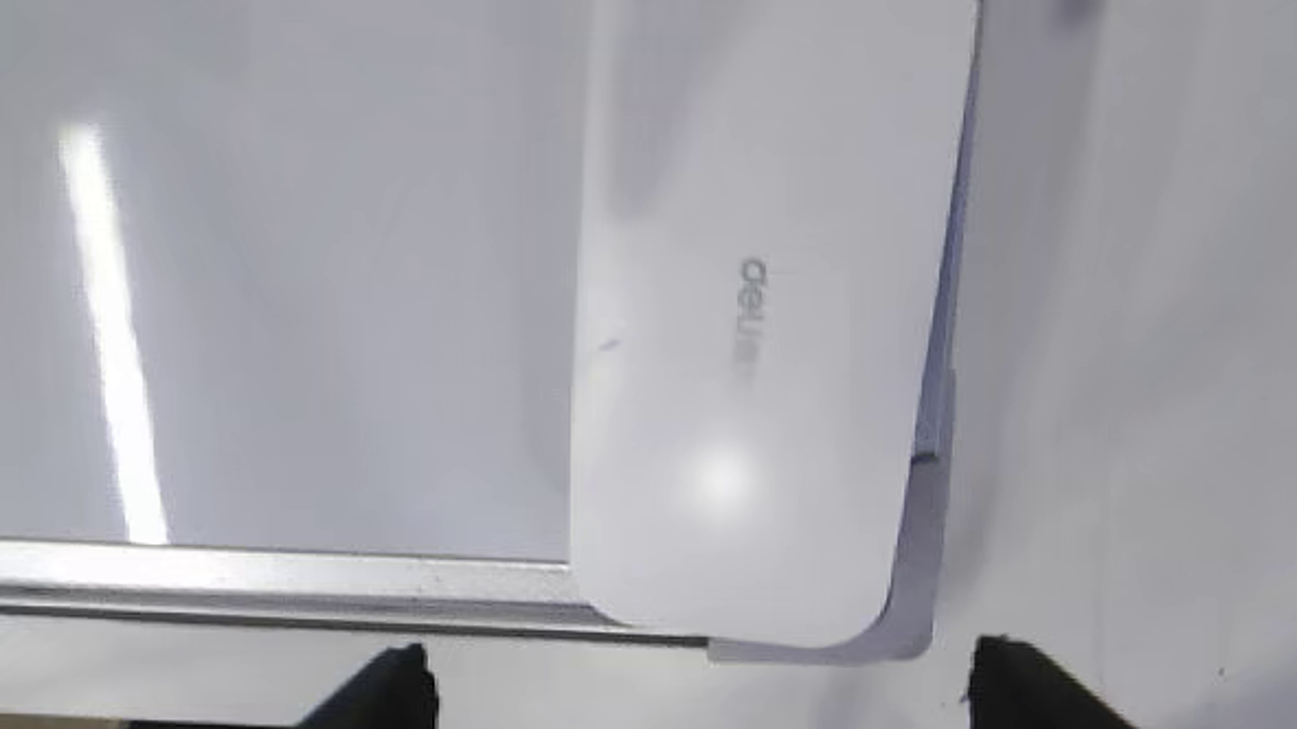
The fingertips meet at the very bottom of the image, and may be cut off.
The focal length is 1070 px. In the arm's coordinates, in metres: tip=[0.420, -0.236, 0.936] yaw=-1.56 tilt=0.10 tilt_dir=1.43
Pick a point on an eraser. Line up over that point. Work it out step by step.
Eraser: at (756, 306)
Where the gripper would land: (731, 458)
Offset right in the picture ≈ 0.004 m
Offset up in the picture ≈ 0.027 m
Picture right, in the arm's axes = (cos(yaw), sin(yaw)) = (cos(-1.56), sin(-1.56)) = (0.011, -1.000)
Picture up, in the arm's axes = (-sin(yaw), cos(yaw)) = (1.000, 0.011)
Move = offset right · picture right + offset up · picture up = 0.004 · (0.011, -1.000) + 0.027 · (1.000, 0.011) = (0.027, -0.004) m
Goal = tip + move = (0.420, -0.236) + (0.027, -0.004) = (0.447, -0.240) m
Length of the move = √(0.027² + (-0.004)²) = 0.027 m
Lined up already (within 0.02 m)? 0.027 ≥ 0.02, so no
